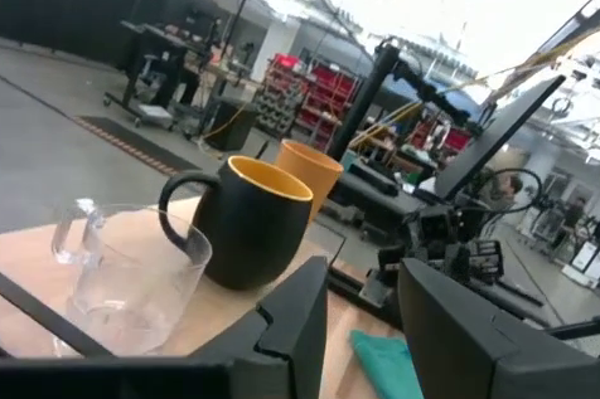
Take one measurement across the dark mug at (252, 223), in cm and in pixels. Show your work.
True span ≈ 11.0 cm
Opposite edges: (217, 171), (283, 269)
Span in the image = √((283 − 217)² + (269 − 171)²) = 118 px
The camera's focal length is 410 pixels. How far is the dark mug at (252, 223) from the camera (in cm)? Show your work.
Depth = focal length × true span ÷ span in the image = 410 × 11.0 ÷ 118 = 38.2 cm
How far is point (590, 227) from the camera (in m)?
4.616
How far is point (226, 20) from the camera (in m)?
4.531
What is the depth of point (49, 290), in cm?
27.3
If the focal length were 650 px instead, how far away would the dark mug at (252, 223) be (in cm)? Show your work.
Depth = focal length × true span ÷ span in the image = 650 × 11.0 ÷ 118 = 60.6 cm
